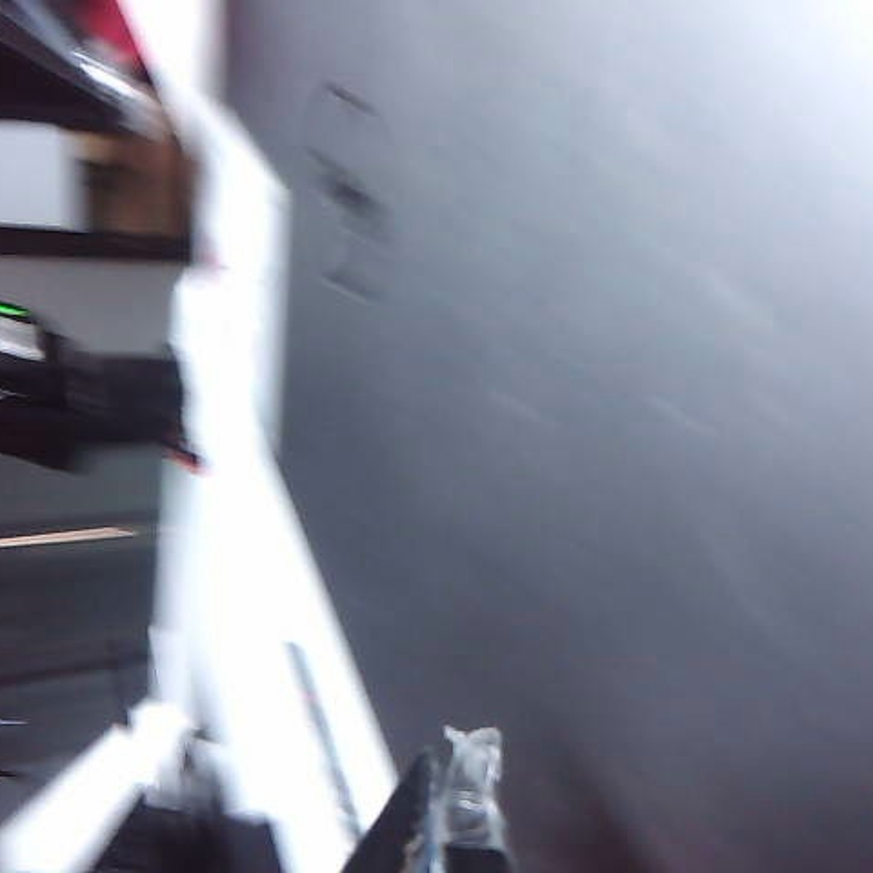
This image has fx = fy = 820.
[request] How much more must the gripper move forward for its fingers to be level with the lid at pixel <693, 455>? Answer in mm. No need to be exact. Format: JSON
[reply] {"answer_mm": 45}
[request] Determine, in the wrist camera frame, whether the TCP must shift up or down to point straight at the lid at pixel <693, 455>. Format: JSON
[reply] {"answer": "up"}
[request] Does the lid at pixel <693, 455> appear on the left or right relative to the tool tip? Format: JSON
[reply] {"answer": "right"}
